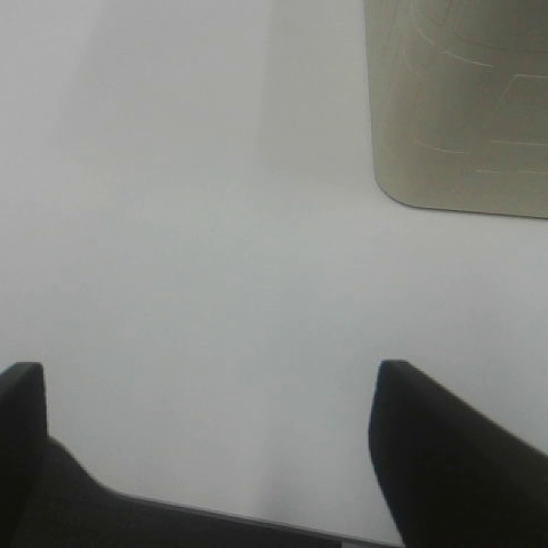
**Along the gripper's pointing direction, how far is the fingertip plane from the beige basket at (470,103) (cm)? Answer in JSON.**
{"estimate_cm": 21.3}

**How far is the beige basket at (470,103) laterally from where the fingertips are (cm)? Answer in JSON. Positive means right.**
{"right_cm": 14.5}

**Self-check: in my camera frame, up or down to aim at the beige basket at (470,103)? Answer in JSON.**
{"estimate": "up"}

